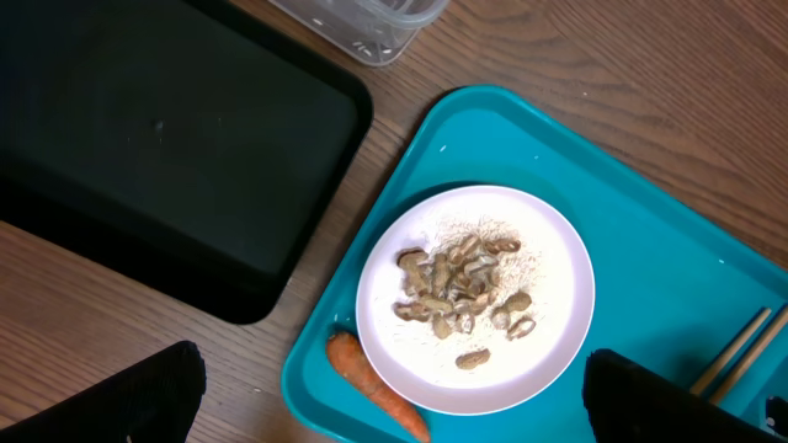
Across the image, toward the black tray at (75,214), which way does the white plate at (496,203) need to go? Left or right?
left

Moving the black tray at (75,214) toward the carrot: is that a move to the left or to the right in this view?
right

Moving the carrot toward the black tray at (75,214): up or down, as seen in the picture?
up

Would a person carrying the carrot over to the teal tray at (685,283) have to move it toward the right or the left side of the photo?
right

